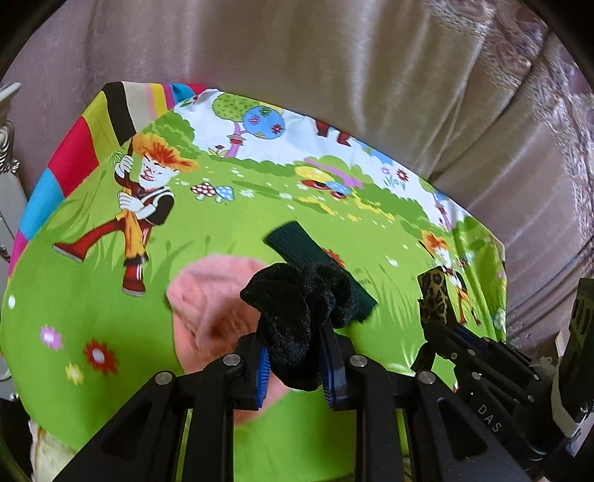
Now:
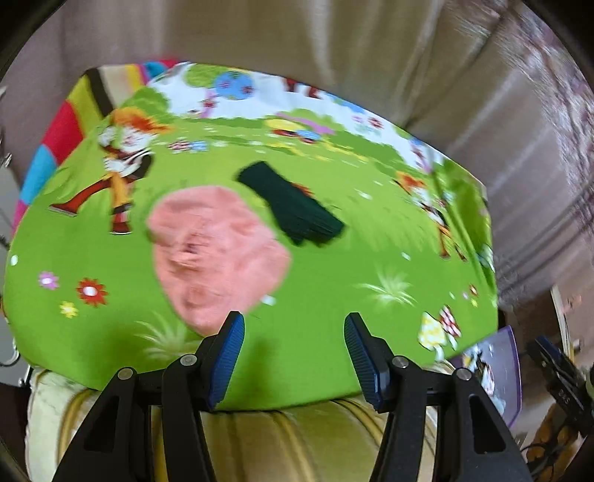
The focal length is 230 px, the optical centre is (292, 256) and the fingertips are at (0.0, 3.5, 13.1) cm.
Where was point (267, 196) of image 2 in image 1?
[299, 266]
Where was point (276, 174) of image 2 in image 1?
[308, 238]
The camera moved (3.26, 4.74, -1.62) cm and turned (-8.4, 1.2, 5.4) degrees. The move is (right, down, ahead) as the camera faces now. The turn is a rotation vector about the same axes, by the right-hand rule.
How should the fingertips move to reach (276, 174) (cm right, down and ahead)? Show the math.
In image 1: (308, 238)
Lens distortion: too large to triangulate
Estimated depth ≈ 30.3 cm
Right of the camera ≈ -2.3 cm
Down from the camera ≈ -11.3 cm
From the fingertips = (right, down, depth) - fingertips = (-2.3, -11.3, 30.3) - (0.0, 3.5, 13.1) = (-2.3, -14.8, 17.2) cm
Would the fingertips close on that exact spot? no
